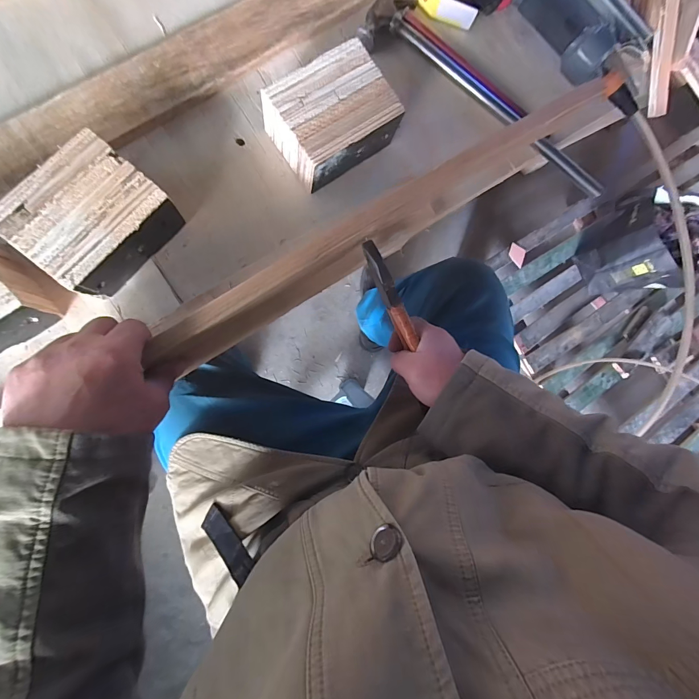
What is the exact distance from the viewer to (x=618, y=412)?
3.786ft

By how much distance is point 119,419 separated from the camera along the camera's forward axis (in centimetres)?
24.9

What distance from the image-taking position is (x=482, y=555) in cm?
20.5

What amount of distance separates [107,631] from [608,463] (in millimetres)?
397

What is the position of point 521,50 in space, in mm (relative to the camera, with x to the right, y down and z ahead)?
(232, -401, 468)

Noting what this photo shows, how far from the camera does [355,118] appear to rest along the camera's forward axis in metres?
0.357

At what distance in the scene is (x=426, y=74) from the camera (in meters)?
0.443

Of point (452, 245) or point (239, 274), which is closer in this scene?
point (239, 274)

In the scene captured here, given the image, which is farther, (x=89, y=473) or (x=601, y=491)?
(x=601, y=491)

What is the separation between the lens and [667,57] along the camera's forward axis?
0.975 metres

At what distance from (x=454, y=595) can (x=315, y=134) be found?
0.397 metres

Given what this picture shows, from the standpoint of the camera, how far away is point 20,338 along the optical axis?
1.092 ft

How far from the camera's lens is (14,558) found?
0.208m

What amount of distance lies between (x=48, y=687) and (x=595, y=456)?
1.350ft

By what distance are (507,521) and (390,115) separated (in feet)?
1.289

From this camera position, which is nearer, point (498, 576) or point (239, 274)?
point (498, 576)

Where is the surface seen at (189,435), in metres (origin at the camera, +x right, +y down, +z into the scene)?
(-0.198, 0.107, 0.431)

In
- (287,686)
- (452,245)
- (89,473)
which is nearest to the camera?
(287,686)

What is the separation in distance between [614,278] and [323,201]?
0.991 m

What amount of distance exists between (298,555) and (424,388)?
0.194 m

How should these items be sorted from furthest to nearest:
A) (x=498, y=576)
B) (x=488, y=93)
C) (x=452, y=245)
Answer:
1. (x=452, y=245)
2. (x=488, y=93)
3. (x=498, y=576)

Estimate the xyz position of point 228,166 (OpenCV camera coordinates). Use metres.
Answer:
(-0.137, -0.208, 0.399)

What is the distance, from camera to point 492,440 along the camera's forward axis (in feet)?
1.059
